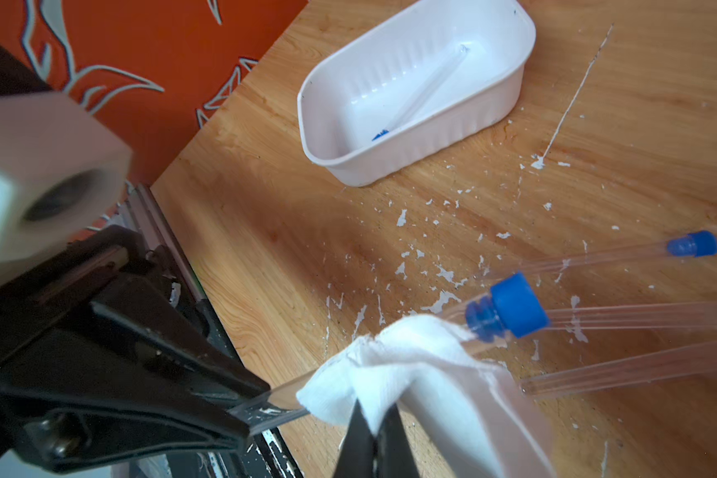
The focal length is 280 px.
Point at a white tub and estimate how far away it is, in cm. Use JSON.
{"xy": [355, 90], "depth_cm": 39.0}
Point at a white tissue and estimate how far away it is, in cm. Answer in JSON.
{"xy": [422, 368], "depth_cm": 8.5}
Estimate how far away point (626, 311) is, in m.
0.204
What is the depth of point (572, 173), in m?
0.255
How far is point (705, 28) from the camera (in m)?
0.257
